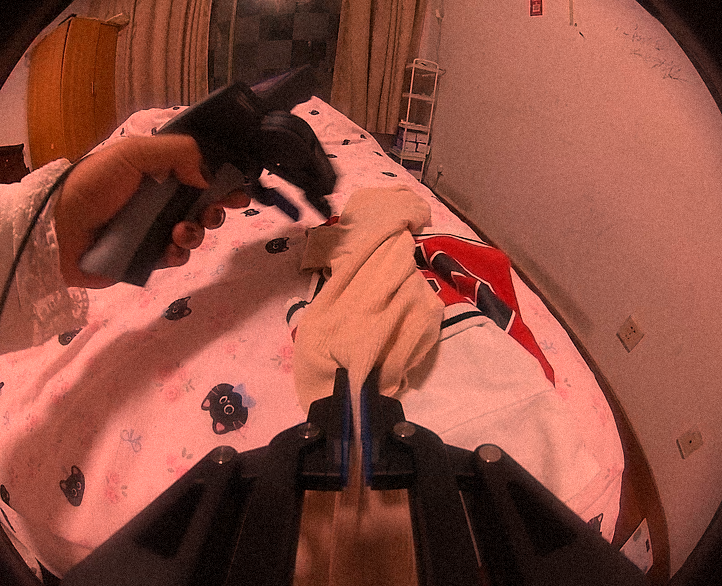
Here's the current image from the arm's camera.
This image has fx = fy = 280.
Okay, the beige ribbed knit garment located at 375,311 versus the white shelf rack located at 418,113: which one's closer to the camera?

the beige ribbed knit garment

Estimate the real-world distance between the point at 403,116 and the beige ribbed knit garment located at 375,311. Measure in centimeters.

roughly 203.8 centimeters

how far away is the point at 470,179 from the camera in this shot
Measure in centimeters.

roughly 135.9 centimeters

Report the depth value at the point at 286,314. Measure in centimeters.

roughly 20.8 centimeters

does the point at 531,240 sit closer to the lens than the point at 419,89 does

yes

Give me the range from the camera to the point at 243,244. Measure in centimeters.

roughly 29.2 centimeters

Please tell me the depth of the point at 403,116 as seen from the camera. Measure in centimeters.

roughly 163.4 centimeters

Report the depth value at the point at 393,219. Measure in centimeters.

roughly 24.3 centimeters

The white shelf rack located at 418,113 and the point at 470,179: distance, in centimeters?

roughly 72.7 centimeters

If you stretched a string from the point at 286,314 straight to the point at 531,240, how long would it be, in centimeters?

roughly 117.0 centimeters

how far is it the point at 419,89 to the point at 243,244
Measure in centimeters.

roughly 193.0 centimeters

